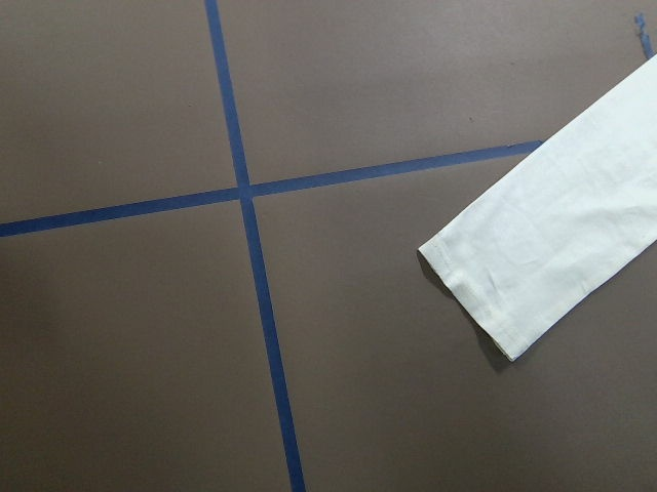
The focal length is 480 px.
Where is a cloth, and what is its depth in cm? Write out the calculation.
Location: (569, 217)
Opposite edges: (534, 151), (627, 261)
Size in pixels = sqrt((627 - 534)**2 + (261 - 151)**2) = 144 px
Actual size ~ 12.6 cm
Depth = focal length * actual size / size in pixels = 480 * 12.6 / 144 = 42.0 cm
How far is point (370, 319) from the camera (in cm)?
37.7
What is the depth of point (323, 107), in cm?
39.8
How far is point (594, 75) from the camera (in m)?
0.441
